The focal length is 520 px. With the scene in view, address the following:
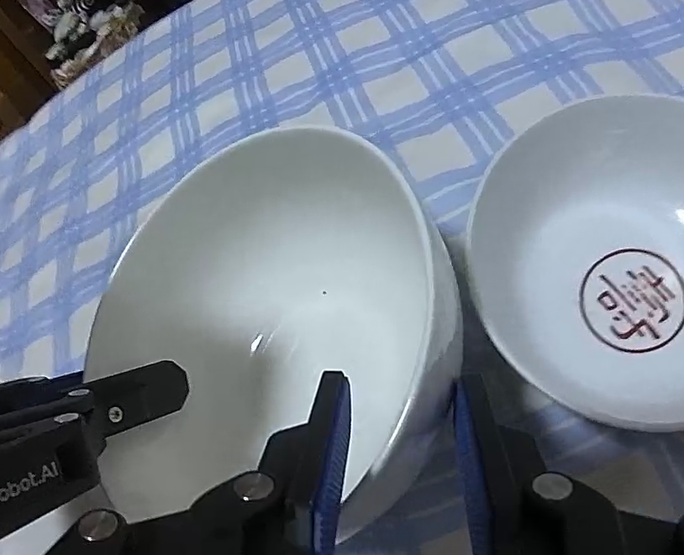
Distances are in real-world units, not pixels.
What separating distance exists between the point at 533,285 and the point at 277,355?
3.83 inches

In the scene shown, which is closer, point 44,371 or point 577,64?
point 577,64

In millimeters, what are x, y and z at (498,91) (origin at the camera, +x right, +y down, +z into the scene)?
(74, -90, 230)

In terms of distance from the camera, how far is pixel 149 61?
387 mm

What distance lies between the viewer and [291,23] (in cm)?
32.5

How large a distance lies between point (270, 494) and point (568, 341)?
0.124m

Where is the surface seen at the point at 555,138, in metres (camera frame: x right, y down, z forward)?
(0.072, -0.047, 0.161)

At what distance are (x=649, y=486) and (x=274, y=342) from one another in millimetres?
143

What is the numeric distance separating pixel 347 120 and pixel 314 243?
0.098m

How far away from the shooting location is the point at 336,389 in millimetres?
114

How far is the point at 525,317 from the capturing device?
16.5cm

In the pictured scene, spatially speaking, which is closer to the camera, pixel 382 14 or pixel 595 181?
pixel 595 181

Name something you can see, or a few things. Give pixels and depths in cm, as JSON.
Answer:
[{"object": "smaller bowl", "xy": [645, 261], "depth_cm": 16.5}]

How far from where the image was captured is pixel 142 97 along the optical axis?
36.1 cm

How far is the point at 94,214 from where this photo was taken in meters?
0.315

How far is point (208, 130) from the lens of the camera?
0.301 metres

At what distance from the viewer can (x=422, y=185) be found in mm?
220

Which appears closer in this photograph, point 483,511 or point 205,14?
point 483,511
